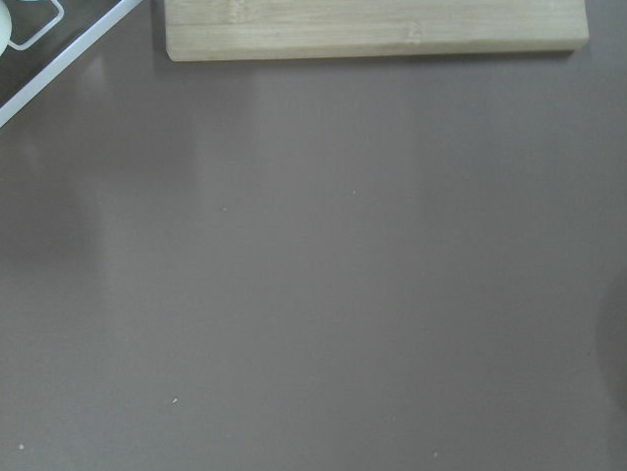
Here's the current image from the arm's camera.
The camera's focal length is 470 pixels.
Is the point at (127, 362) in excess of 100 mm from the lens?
Yes.

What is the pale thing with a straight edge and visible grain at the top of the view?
A wooden board

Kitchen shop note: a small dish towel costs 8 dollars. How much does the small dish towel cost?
The small dish towel costs 8 dollars.

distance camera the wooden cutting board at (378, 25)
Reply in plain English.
355 mm.

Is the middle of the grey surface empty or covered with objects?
Empty, except for tiny specks

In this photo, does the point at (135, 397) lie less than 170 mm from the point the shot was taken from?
No.

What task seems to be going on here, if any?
No clear task visible

